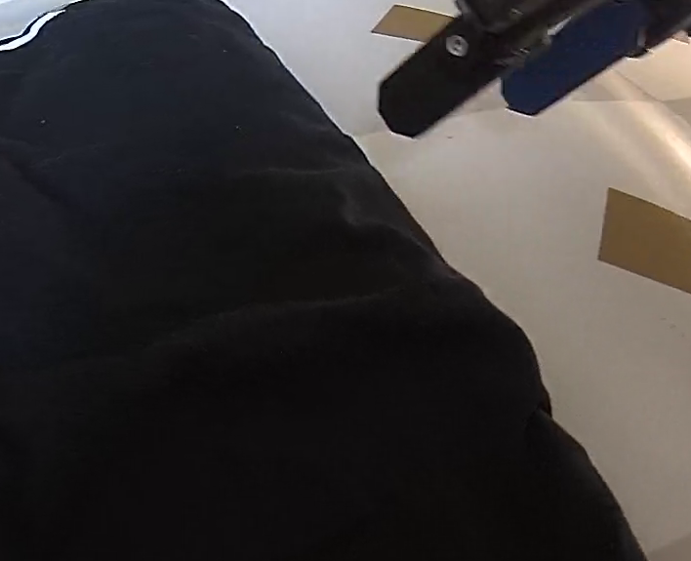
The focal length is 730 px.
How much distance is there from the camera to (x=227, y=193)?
20.0cm

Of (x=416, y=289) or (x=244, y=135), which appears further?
(x=244, y=135)

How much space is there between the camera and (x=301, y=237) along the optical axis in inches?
7.52

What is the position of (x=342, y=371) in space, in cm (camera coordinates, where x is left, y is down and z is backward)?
(0.1, 2.0, -16.2)

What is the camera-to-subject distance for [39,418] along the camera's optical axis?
0.15 m

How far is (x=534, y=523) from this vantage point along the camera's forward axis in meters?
0.14

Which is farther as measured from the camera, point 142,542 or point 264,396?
point 264,396

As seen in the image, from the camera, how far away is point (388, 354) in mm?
166

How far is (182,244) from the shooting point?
0.19 metres

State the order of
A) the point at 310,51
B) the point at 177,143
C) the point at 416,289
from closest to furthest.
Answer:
1. the point at 416,289
2. the point at 177,143
3. the point at 310,51

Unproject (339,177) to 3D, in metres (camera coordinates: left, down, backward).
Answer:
(0.002, -0.030, -0.212)

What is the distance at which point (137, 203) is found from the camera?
0.20m

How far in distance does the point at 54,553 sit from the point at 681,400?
0.553 ft

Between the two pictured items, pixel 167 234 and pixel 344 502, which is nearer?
pixel 344 502

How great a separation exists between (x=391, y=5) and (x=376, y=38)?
2.09 inches

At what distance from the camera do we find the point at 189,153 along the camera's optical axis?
0.21 metres

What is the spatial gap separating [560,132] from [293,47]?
0.14 m

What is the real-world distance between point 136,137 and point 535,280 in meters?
0.13

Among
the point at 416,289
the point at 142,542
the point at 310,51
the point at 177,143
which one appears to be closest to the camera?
the point at 142,542

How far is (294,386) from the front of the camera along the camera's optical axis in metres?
0.16

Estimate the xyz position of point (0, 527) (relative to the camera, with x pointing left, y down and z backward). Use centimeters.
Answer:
(6.9, 4.6, -12.7)

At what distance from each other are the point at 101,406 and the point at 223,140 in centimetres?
9.9

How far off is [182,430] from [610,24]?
0.17 meters
